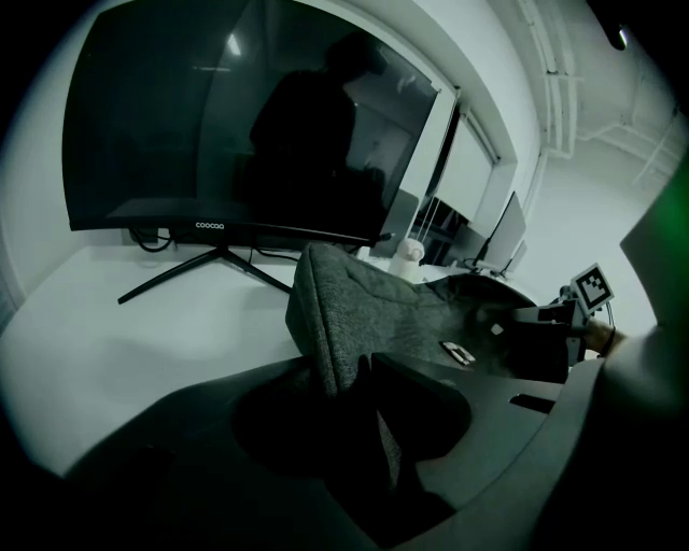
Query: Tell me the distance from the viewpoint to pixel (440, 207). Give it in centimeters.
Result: 93.0 centimeters.
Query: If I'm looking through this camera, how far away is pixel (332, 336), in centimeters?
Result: 9.3 centimeters.
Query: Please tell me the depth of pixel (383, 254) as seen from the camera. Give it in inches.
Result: 22.1 inches.
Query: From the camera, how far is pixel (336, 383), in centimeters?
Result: 7.7 centimeters.
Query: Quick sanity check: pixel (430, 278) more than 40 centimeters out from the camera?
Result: Yes.
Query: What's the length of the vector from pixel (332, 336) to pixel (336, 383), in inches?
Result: 1.1 inches.
